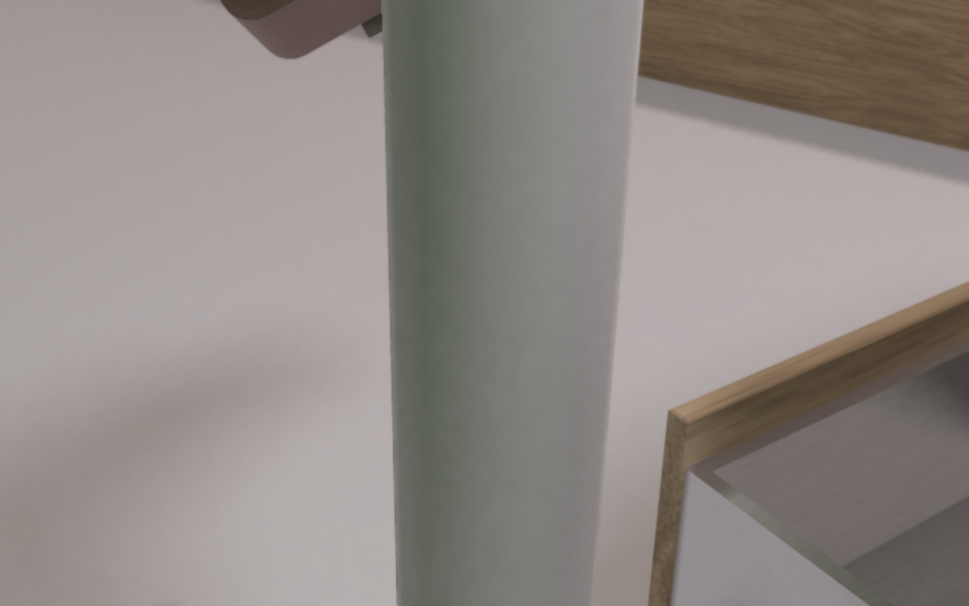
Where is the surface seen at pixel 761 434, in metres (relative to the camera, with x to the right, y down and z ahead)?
(0.123, 0.058, 0.594)

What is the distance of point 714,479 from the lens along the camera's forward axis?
1.856ft

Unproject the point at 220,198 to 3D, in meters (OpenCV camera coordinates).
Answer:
(-0.213, -0.085, 1.076)

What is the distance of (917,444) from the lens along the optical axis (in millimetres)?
668

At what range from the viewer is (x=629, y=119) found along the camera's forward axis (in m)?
0.28

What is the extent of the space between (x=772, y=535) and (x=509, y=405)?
273mm

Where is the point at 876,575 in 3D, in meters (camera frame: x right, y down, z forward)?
(0.197, 0.137, 0.671)

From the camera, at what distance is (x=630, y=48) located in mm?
266

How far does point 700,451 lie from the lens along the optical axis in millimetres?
573

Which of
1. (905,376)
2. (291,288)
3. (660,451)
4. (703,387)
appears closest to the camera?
(905,376)

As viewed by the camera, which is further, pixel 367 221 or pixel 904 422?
pixel 367 221

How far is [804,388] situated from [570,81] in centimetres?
37.4

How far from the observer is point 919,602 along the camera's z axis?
0.65 m

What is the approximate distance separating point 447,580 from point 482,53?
0.14 m

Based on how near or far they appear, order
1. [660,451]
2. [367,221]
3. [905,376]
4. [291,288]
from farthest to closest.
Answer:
[367,221]
[291,288]
[660,451]
[905,376]

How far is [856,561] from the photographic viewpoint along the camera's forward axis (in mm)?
679

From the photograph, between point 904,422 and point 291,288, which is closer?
point 904,422

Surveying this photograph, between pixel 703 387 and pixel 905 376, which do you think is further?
pixel 703 387

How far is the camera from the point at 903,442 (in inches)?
25.90

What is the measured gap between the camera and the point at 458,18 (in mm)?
251

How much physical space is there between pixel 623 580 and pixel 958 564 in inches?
6.69

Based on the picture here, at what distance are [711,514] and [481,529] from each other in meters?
0.27

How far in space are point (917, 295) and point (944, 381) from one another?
0.32 m
